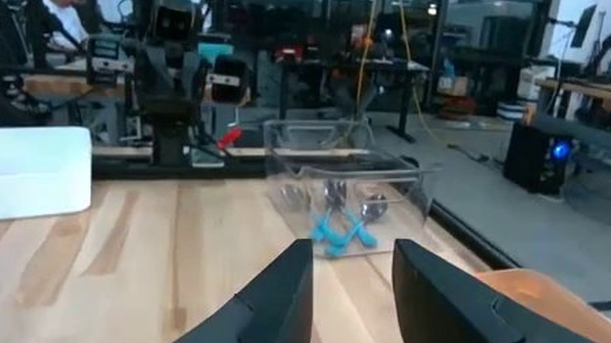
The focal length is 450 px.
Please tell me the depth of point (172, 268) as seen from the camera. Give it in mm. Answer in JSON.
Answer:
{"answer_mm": 461}
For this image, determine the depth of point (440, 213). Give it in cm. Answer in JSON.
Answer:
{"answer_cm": 61.9}
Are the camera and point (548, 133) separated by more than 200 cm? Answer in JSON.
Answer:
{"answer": true}
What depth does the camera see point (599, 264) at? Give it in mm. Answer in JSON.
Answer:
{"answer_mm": 2367}
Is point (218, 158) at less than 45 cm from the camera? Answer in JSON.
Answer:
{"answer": false}
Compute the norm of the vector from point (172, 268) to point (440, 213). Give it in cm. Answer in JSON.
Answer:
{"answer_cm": 36.4}
